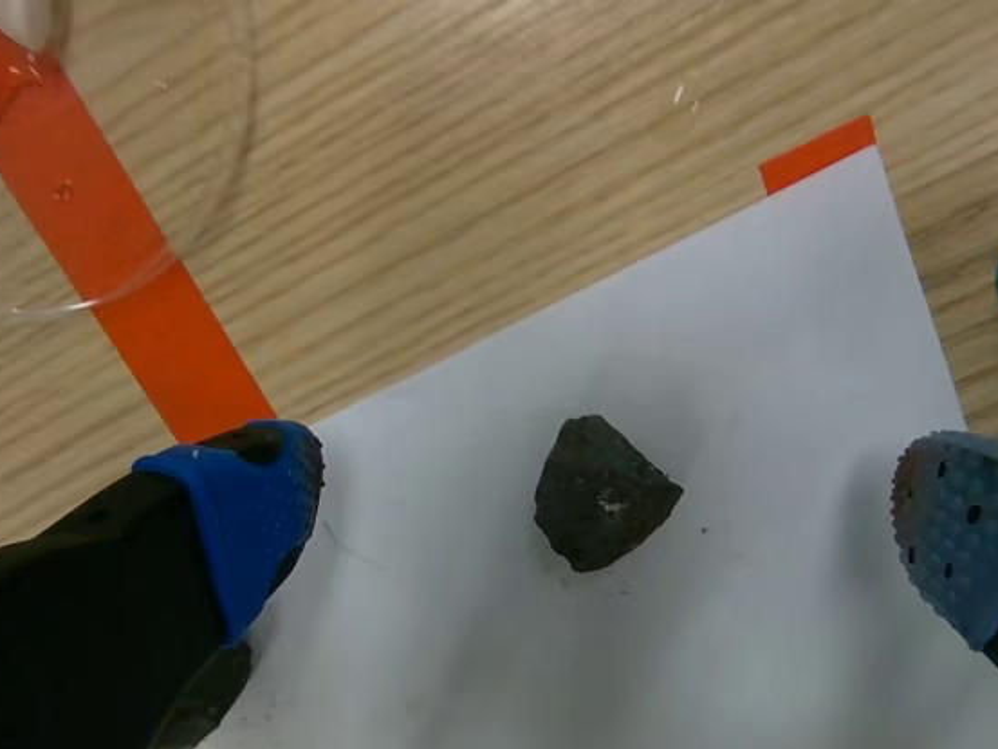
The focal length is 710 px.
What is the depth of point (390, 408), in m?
0.131
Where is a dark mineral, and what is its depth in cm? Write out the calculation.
Pixel: (601, 491)
Edges: (549, 543), (635, 448)
Size in pixels = √((635 − 549)² + (543 − 448)²) = 128 px
Real size ≈ 2.2 cm
Distance = focal length × real size / size in pixels = 710 × 2.2 / 128 = 12.2 cm
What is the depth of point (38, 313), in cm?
12.7
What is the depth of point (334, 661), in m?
0.147
